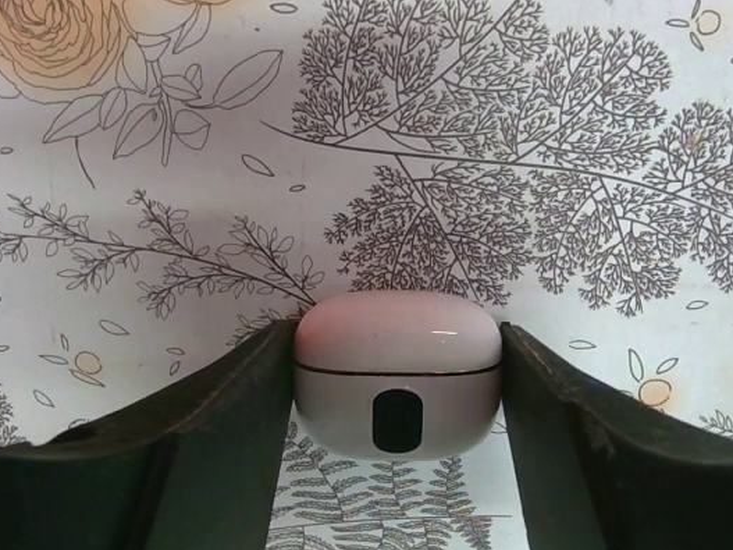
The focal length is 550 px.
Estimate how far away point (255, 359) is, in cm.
11.4
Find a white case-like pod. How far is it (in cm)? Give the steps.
Position in the image: (395, 366)
Edge pixels: (397, 291), (397, 458)
Size in pixels = 458 − 291 = 167 px
Actual size ≈ 4.1 cm
Depth = focal length × actual size / size in pixels = 550 × 4.1 / 167 = 13.5 cm
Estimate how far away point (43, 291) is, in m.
0.148
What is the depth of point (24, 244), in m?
0.143
